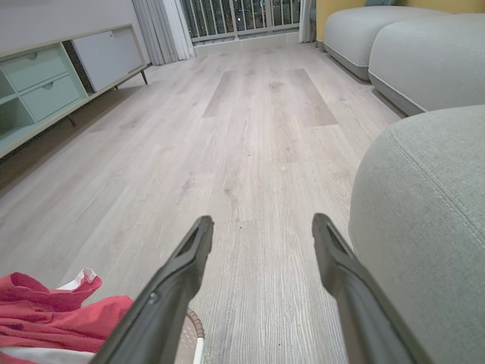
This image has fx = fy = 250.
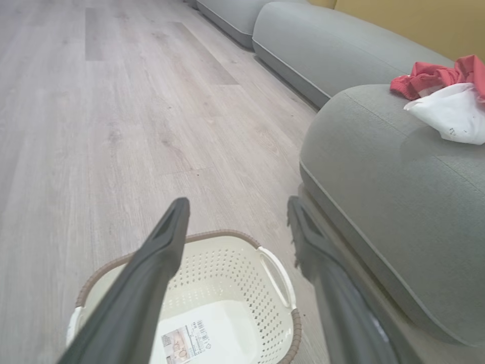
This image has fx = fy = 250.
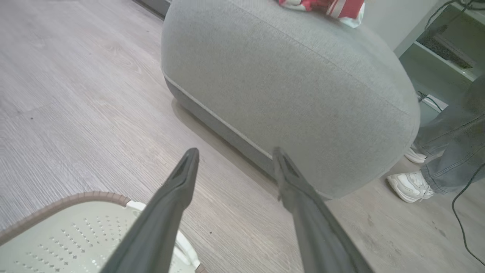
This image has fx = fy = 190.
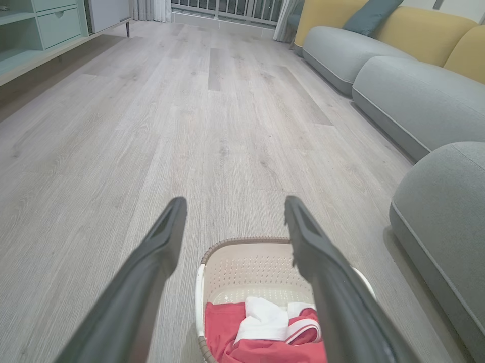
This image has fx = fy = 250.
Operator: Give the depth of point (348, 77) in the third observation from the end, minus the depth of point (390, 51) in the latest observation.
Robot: -75.4 cm.
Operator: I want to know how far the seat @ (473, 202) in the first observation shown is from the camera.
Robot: 21.7 cm.
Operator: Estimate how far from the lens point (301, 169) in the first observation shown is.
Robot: 94.7 cm.
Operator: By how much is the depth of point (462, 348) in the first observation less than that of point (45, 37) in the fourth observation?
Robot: 89.4 cm.
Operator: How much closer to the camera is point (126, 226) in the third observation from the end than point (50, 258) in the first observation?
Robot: 17.5 cm.
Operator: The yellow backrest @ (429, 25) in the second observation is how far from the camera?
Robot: 119.2 cm.
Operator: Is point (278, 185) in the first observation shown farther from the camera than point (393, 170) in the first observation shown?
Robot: Yes.
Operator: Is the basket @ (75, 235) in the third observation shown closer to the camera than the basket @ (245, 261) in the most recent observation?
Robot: Yes.
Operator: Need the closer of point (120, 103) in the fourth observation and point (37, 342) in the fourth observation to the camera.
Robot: Point (37, 342) in the fourth observation.
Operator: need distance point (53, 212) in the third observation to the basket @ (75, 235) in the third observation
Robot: 5.7 cm.
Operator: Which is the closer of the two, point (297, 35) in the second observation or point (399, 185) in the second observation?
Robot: Point (399, 185) in the second observation.
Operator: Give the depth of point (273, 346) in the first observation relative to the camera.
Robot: 47.4 cm.
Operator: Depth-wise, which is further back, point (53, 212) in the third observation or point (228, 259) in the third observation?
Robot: Point (228, 259) in the third observation.
